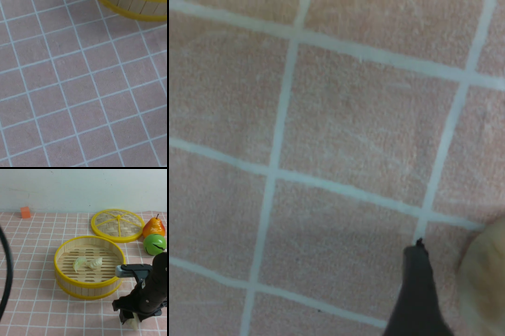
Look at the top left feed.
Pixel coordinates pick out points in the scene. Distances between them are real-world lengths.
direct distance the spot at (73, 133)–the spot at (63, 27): 16.3 centimetres
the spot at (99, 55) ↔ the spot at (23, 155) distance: 18.2 centimetres
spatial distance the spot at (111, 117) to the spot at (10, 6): 23.0 centimetres
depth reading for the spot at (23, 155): 39.6 centimetres
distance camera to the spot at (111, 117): 42.3 centimetres
